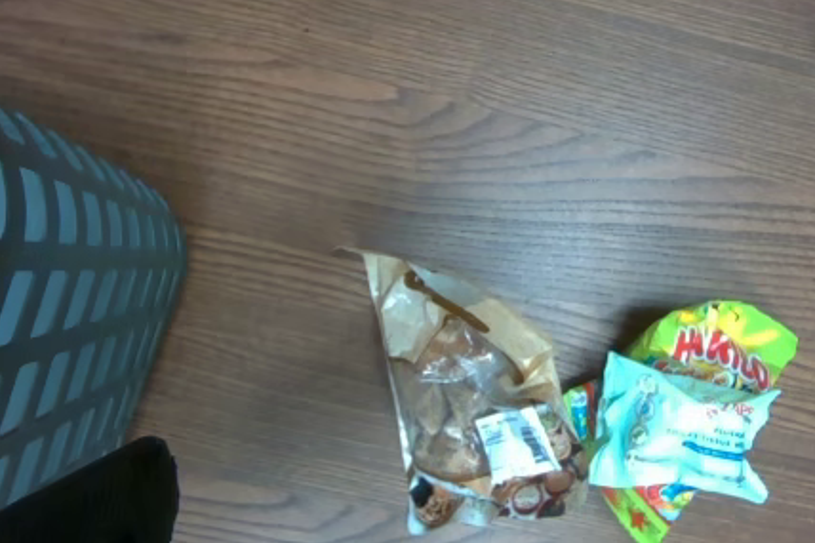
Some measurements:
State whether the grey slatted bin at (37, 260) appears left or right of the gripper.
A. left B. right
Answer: A. left
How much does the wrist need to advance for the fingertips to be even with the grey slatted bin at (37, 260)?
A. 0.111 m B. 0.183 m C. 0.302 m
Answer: A. 0.111 m
